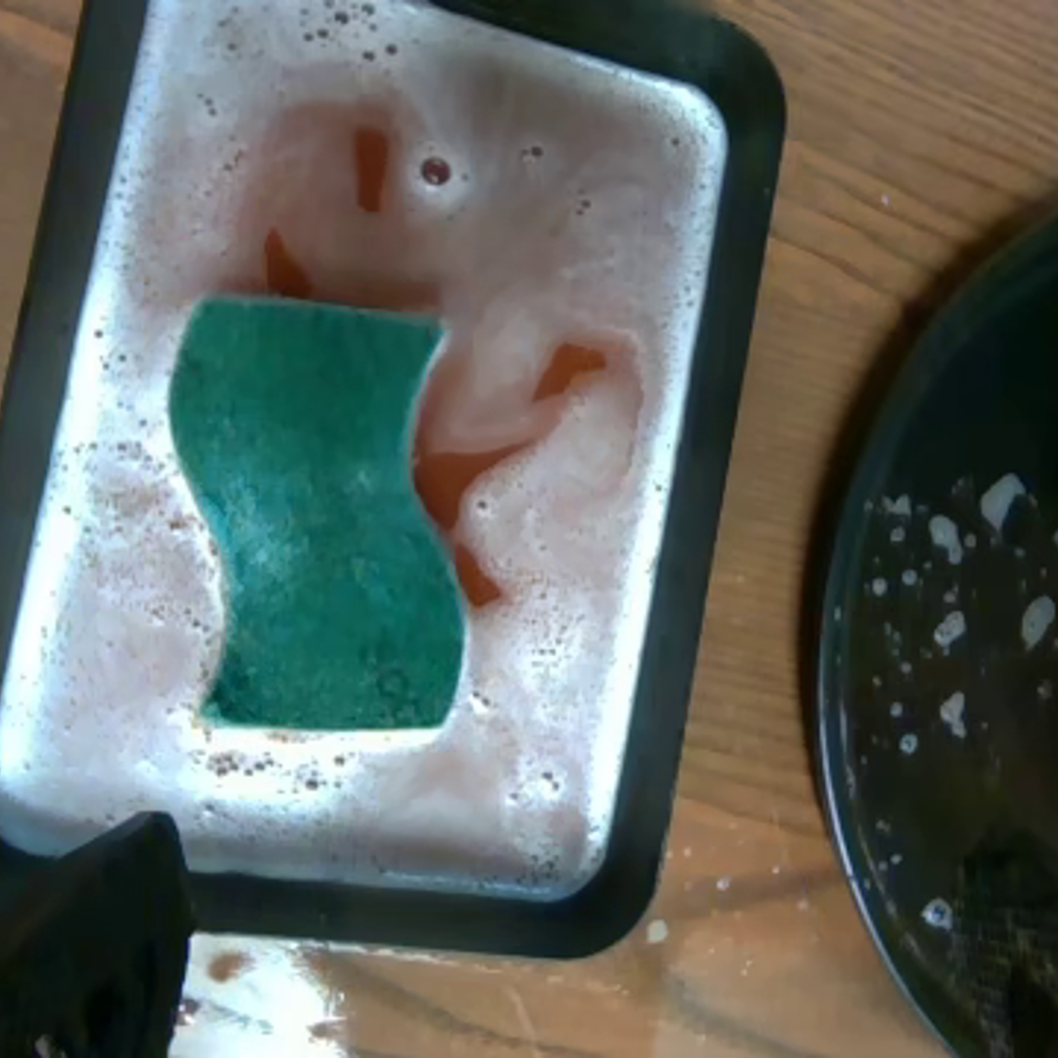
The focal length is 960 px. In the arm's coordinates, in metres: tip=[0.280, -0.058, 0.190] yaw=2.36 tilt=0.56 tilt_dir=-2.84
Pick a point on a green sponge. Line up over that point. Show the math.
Green sponge: at (295, 383)
Spot straight below the gripper: (388, 670)
Error right in the image ≈ -0.027 m
Error up in the image ≈ 0.079 m
Image right, in the arm's axes = (cos(yaw), sin(yaw)) = (cos(2.36), sin(2.36)) = (-0.710, 0.704)
Image up, in the arm's axes = (-sin(yaw), cos(yaw)) = (-0.704, -0.710)
Move = error right * image right + error up * image up = -0.027 * (-0.710, 0.704) + 0.079 * (-0.704, -0.710) = (-0.036, -0.075) m
Target = tip + move = (0.280, -0.058) + (-0.036, -0.075) = (0.244, -0.133) m
Distance to move = sqrt((-0.036)^2 + (-0.075)^2) = 0.083 m
Already lined up (within 0.02 m)? 0.083 >= 0.02, so no
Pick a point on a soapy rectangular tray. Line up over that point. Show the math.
Soapy rectangular tray: at (277, 915)
Spot straight below the gripper: (388, 670)
Error right in the image ≈ -0.029 m
Error up in the image ≈ -0.068 m
Image right, in the arm's axes = (cos(yaw), sin(yaw)) = (cos(2.36), sin(2.36)) = (-0.710, 0.704)
Image up, in the arm's axes = (-sin(yaw), cos(yaw)) = (-0.704, -0.710)
Move = error right * image right + error up * image up = -0.029 * (-0.710, 0.704) + (-0.068) * (-0.704, -0.710) = (0.068, 0.028) m
Target = tip + move = (0.280, -0.058) + (0.068, 0.028) = (0.348, -0.030) m
Distance to move = sqrt(0.068^2 + 0.028^2) = 0.074 m
Already lined up (within 0.02 m)? 0.074 >= 0.02, so no
